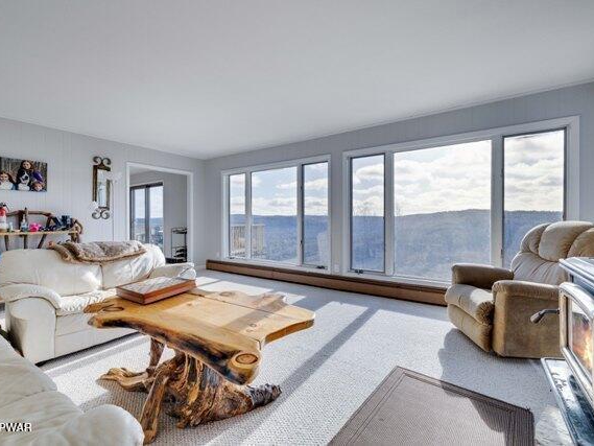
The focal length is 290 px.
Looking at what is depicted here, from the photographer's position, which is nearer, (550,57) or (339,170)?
(550,57)

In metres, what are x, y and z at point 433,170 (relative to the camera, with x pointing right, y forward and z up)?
(1.90, 4.09, 0.73)

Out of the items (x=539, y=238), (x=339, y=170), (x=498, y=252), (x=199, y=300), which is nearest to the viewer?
(x=199, y=300)

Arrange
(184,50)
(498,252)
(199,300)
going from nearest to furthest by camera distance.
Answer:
(199,300), (184,50), (498,252)

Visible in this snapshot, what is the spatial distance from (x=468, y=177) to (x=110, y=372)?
14.2 ft

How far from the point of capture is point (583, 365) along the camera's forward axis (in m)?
1.43

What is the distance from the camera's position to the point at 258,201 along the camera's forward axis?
594cm

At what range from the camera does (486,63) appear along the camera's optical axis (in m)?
2.69

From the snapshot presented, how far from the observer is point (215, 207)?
6431 mm

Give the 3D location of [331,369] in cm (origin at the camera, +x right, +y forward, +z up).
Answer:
(26, 222, -112)

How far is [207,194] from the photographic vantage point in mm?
6604

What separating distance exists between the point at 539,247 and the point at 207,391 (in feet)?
10.4

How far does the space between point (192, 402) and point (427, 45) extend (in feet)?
10.1

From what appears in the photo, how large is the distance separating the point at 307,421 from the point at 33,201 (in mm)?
4760

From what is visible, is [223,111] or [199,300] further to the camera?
[223,111]

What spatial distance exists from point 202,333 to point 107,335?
1812 mm

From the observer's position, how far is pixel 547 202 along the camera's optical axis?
3.35m

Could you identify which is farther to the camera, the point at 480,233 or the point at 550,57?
the point at 480,233

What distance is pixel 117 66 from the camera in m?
2.61

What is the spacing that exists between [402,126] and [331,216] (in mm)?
1704

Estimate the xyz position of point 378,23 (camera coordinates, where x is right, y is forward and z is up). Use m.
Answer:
(0.59, 2.12, 1.45)

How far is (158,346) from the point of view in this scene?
1.98 m

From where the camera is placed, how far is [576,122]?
310 centimetres
